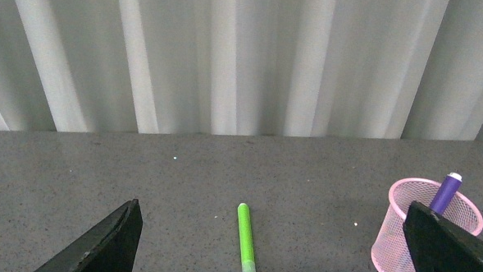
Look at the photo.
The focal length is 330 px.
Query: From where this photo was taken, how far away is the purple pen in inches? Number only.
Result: 14.0
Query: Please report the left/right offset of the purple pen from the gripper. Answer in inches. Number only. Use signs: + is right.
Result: +8.8
